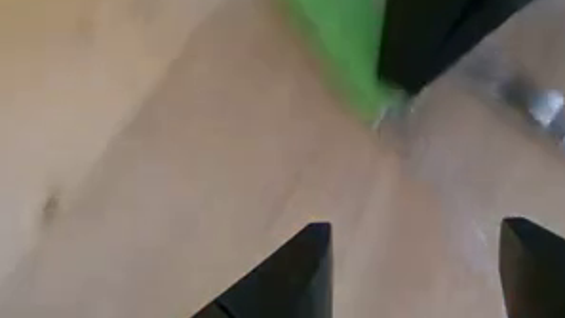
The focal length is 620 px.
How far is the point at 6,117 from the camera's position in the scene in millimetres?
157

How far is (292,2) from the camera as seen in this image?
198 mm

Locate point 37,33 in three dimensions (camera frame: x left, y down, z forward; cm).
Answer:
(6.3, -3.3, 16.8)

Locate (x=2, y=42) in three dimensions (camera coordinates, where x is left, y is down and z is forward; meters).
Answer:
(0.070, -0.030, 0.164)

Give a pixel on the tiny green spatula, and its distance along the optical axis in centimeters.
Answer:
[335,27], 19.7 centimeters

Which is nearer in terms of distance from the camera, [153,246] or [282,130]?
[153,246]

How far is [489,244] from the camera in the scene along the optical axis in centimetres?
18.6

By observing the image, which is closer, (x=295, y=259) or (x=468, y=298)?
(x=295, y=259)

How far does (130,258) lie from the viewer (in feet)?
0.503

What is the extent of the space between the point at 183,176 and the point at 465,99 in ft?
0.327

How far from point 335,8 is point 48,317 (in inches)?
4.81

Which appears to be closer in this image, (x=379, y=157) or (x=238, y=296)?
(x=238, y=296)

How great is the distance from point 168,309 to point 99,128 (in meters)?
0.049

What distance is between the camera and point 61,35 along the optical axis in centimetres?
17.0

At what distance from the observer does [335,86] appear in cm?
19.1

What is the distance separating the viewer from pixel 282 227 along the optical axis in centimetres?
16.8

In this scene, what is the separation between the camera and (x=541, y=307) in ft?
0.278

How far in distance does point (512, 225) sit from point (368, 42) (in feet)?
0.360
